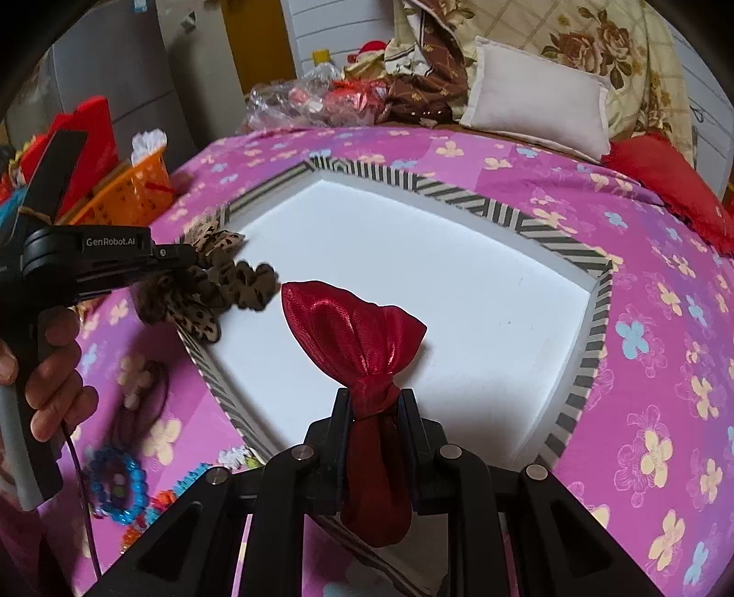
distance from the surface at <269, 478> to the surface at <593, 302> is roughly 21.2 centimeters
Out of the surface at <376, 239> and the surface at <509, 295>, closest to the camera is the surface at <509, 295>.
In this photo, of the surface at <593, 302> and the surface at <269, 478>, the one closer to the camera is the surface at <269, 478>.
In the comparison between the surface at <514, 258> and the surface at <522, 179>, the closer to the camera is the surface at <514, 258>.
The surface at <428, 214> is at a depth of 24.1 centimeters.
